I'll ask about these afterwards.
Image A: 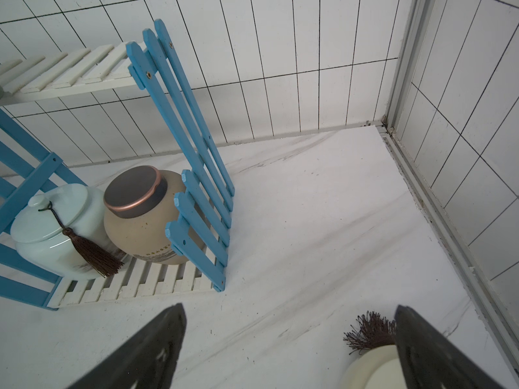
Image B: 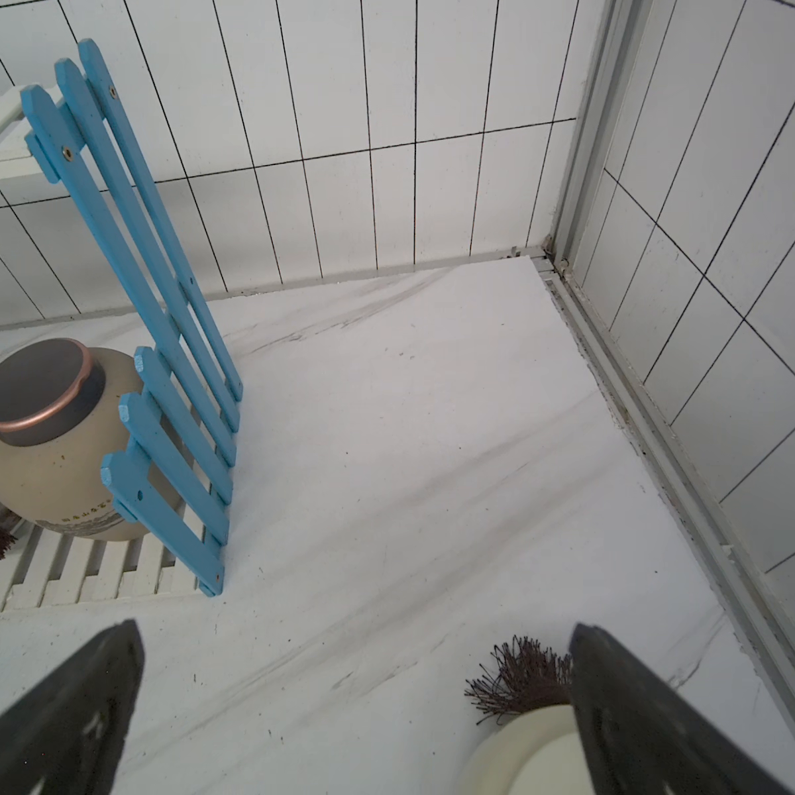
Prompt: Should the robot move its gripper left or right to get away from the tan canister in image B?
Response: Right.

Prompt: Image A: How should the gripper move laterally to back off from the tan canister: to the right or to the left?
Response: Right.

